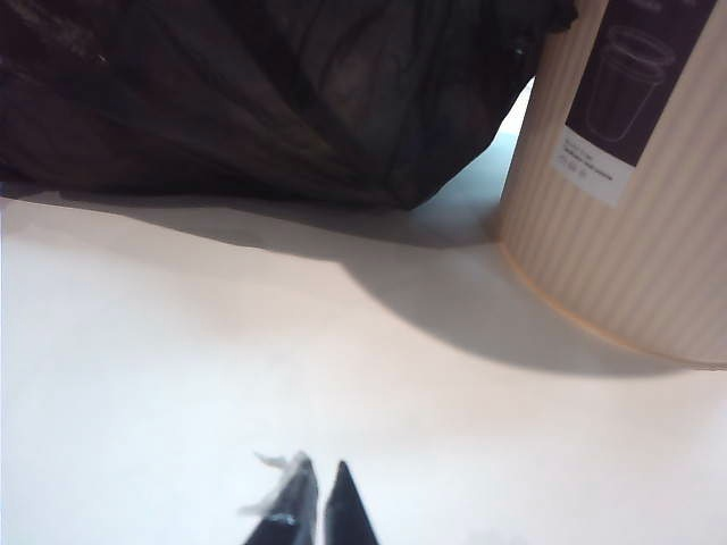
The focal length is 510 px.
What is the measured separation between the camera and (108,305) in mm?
259

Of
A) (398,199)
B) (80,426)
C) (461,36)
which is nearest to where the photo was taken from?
(80,426)

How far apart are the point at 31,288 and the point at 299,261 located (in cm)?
13.6

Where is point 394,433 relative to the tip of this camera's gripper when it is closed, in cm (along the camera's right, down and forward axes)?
(1.9, 3.2, 13.0)

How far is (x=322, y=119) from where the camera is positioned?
25.6 cm

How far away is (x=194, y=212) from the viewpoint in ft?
1.069

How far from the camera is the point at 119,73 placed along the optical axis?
26.2 cm

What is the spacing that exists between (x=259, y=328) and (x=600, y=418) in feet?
0.561

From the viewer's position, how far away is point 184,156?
294 mm

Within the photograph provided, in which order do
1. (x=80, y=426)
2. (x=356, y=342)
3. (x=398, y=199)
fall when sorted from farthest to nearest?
(x=398, y=199)
(x=356, y=342)
(x=80, y=426)

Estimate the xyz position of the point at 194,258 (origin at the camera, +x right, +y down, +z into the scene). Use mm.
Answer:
(-101, -9, 293)

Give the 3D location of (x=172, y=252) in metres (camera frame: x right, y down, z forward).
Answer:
(-0.115, -0.012, 0.295)

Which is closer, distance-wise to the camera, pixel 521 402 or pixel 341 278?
pixel 521 402

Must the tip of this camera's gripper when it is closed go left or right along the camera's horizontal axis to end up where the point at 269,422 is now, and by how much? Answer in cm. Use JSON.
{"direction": "left", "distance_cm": 3.5}

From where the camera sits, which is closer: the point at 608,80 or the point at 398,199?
the point at 608,80

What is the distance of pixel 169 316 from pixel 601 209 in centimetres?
22.1

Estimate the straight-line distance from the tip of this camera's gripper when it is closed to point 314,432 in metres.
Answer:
0.130

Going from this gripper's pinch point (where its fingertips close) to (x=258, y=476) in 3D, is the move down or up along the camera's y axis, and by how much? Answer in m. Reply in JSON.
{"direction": "down", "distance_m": 0.042}

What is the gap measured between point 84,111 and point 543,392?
0.277 metres

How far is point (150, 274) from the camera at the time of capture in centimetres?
27.9

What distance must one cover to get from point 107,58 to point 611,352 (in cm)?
30.3

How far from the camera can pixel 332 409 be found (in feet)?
0.756

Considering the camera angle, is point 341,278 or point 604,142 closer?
point 604,142

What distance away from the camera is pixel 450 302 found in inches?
11.59

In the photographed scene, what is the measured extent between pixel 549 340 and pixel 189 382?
0.610 feet

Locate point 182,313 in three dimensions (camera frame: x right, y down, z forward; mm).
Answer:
(-96, 20, 261)

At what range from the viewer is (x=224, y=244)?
0.306m
